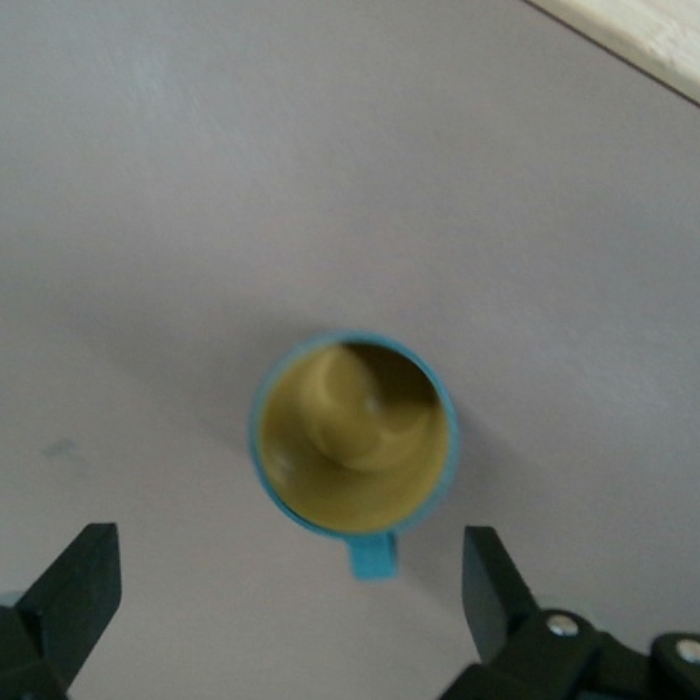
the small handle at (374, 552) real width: 2 cm
